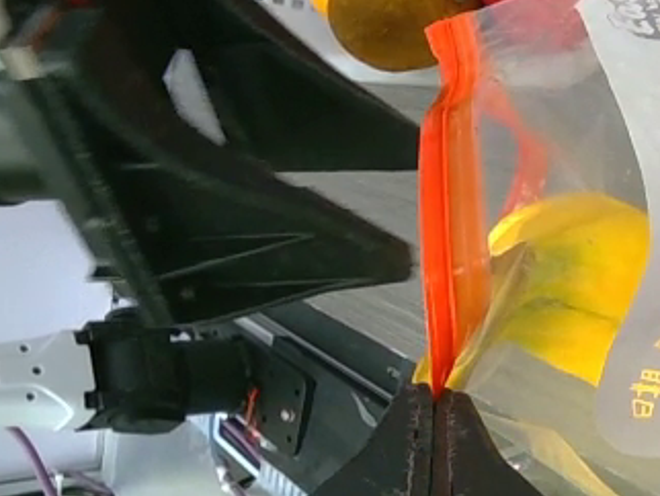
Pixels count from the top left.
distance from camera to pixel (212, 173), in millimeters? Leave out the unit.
230
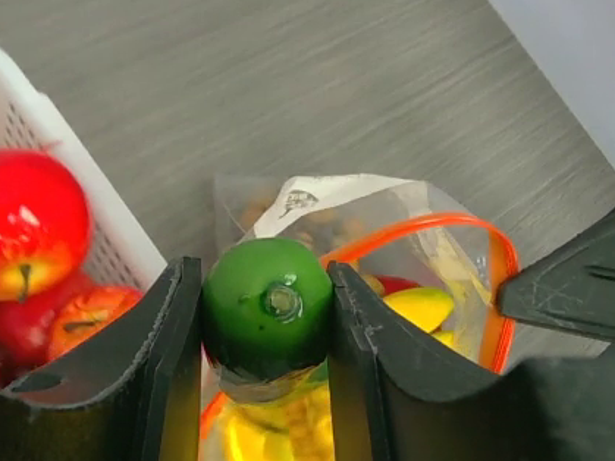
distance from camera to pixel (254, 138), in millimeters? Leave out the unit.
489
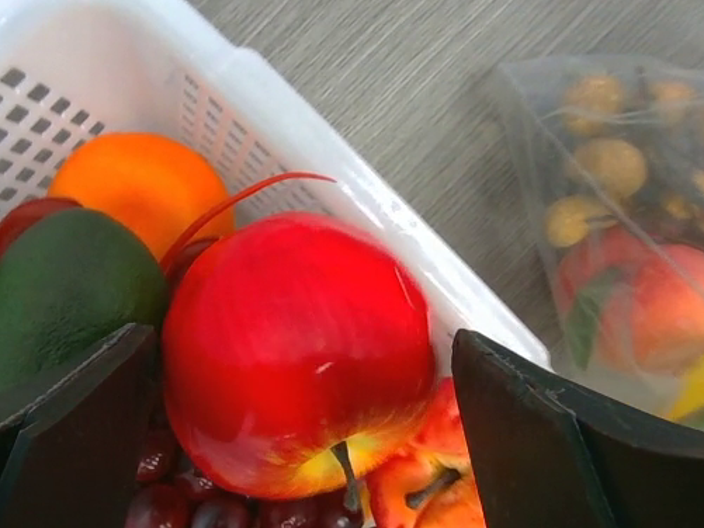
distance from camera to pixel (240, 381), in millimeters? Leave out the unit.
126
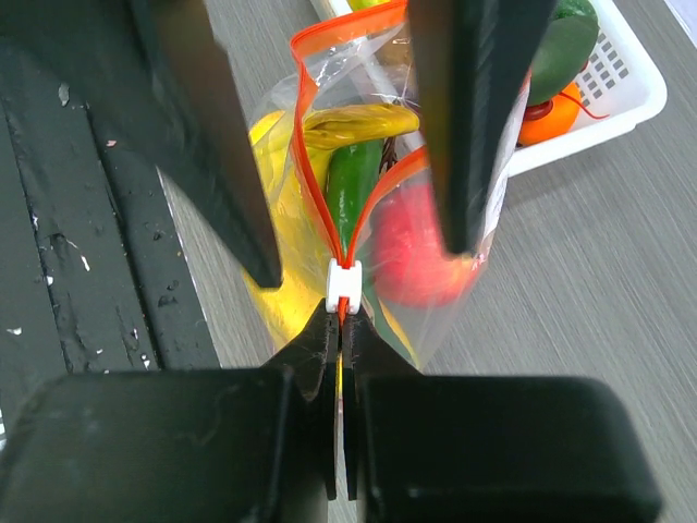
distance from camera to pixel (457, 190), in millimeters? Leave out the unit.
94
